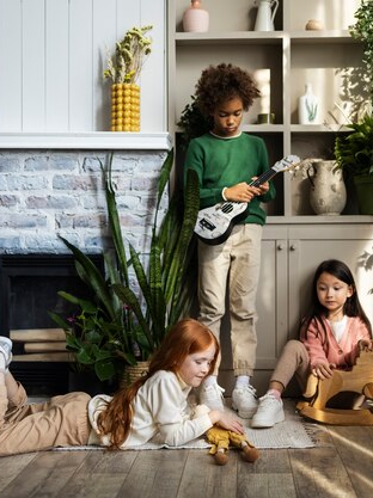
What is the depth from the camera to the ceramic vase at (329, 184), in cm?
370.7
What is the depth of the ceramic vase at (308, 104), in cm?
381.2
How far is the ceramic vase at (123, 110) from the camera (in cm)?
363.1
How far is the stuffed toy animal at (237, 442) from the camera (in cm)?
263.9
